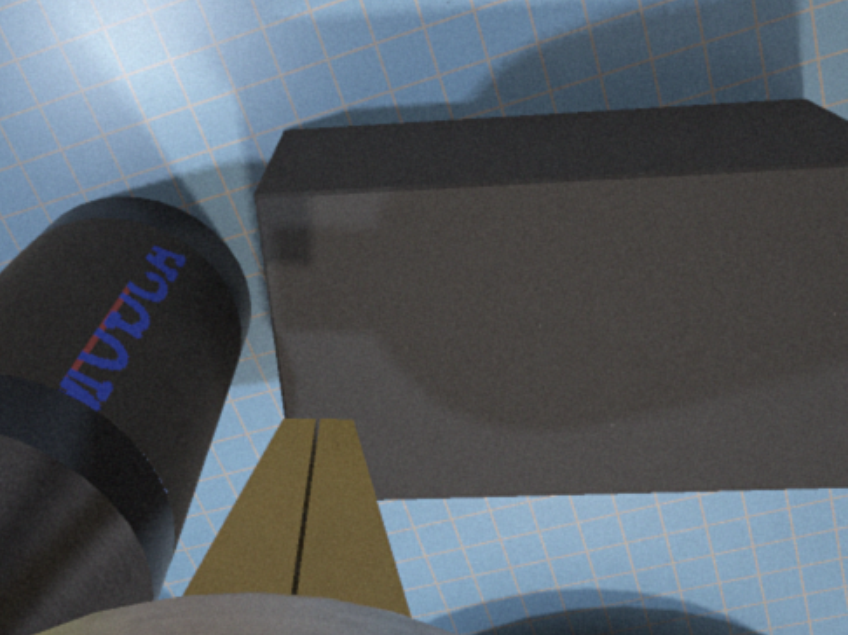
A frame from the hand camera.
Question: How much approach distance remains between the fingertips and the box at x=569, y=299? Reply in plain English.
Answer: Roughly 3.5cm.

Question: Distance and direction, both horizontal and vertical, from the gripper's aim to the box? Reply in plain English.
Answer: About 5.0cm to the right and 1.0cm up.

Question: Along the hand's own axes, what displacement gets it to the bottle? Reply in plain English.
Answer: Roughly 4.3cm to the left, 0.6cm up and 0.9cm back.

